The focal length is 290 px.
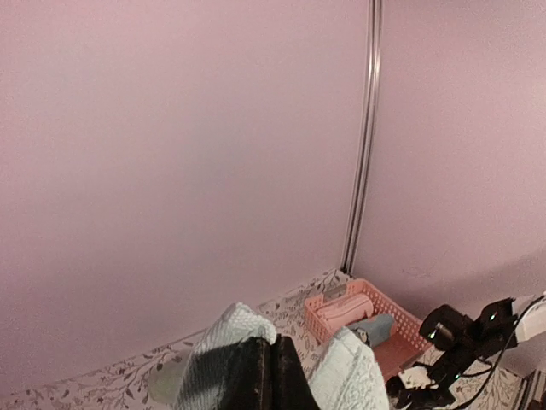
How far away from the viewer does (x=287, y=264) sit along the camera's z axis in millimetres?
800

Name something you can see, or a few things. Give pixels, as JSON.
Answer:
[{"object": "towel", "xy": [351, 376]}]

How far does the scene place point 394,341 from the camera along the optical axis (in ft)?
2.116

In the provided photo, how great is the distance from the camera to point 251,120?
1.909 ft

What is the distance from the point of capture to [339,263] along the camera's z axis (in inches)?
38.44

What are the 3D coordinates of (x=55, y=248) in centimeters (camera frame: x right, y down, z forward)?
(-37.6, 8.2, 41.0)

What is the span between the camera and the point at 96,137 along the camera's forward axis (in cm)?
40.7

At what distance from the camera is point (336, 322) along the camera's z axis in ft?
2.155

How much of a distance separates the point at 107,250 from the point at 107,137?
0.208 m

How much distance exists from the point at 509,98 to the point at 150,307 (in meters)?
0.925

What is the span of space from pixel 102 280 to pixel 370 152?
77.4 centimetres

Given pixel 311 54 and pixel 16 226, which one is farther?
pixel 311 54

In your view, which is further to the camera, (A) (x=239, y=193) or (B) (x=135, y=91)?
(A) (x=239, y=193)

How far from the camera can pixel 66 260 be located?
428 mm

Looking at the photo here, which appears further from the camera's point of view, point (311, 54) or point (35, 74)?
point (311, 54)

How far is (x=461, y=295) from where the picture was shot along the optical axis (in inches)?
25.64

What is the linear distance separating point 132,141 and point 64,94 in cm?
14.4

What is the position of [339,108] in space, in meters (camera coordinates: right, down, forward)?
(0.182, -0.243, 0.729)
